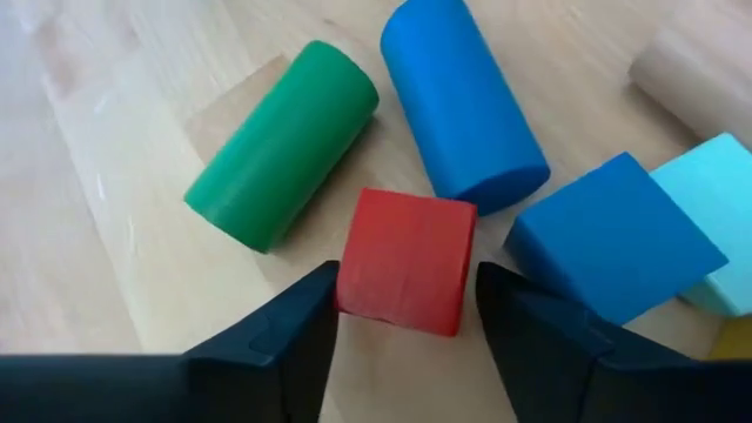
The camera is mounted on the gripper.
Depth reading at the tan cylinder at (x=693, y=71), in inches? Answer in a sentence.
Along the camera's viewing axis, the tan cylinder at (x=693, y=71) is 4 in out.
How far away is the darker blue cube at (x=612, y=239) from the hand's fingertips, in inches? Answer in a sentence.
The gap from the gripper tips to the darker blue cube at (x=612, y=239) is around 2 in.
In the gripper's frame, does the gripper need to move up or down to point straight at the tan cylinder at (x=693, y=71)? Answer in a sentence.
For pointing at the tan cylinder at (x=693, y=71), the required vertical shift in the gripper's frame is up.
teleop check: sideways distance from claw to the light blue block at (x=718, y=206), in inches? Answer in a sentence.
Compared with the fingertips, the light blue block at (x=718, y=206) sits off to the side by 3 in to the right.
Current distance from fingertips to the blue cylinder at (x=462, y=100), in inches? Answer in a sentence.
Distance from the claw tips to the blue cylinder at (x=462, y=100) is estimated at 2 in.
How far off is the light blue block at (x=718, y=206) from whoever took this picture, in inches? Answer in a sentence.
Measured from the camera, the light blue block at (x=718, y=206) is 3 in away.
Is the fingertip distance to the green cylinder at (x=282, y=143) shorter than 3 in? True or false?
true
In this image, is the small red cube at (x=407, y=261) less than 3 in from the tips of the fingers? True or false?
true
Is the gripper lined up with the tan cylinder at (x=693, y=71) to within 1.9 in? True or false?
false
